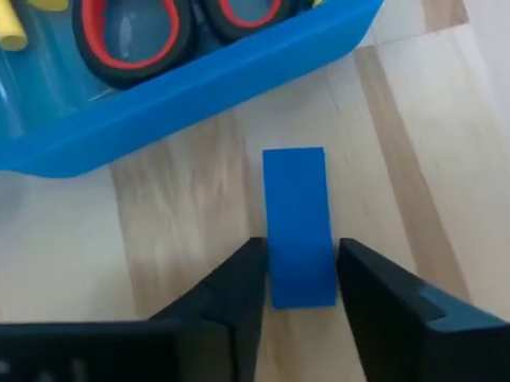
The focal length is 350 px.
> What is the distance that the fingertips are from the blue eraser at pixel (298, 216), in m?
0.014 m
